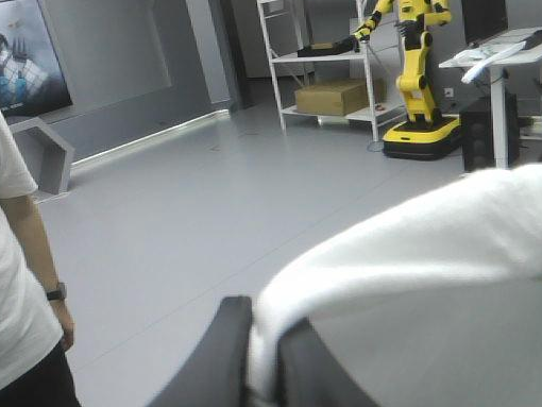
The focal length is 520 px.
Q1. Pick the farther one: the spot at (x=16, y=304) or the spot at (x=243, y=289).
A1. the spot at (x=243, y=289)

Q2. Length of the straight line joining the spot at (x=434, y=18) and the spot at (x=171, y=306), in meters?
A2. 2.65 m

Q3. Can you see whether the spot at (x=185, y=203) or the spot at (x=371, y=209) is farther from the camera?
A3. the spot at (x=185, y=203)

